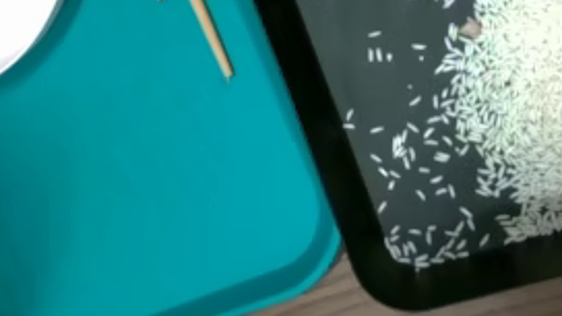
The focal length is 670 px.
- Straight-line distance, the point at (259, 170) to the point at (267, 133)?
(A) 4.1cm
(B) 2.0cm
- (B) 2.0cm
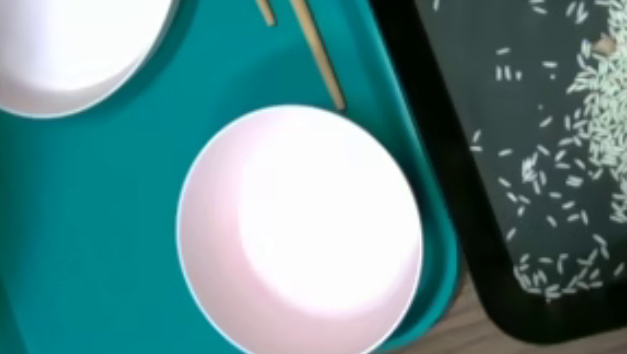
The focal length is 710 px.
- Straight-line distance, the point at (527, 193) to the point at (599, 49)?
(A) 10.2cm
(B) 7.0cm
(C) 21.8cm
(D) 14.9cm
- (B) 7.0cm
